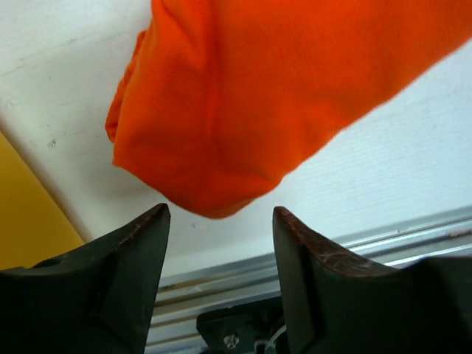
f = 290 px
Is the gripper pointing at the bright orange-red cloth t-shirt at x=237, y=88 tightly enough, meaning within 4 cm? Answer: No
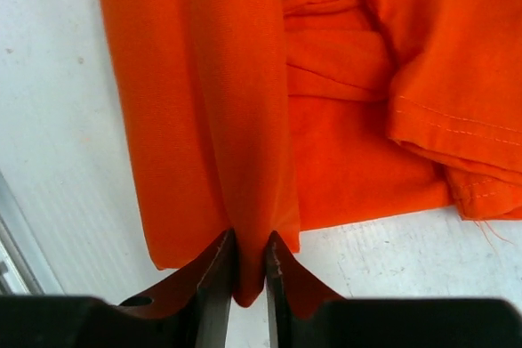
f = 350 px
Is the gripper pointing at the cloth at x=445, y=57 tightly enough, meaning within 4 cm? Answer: No
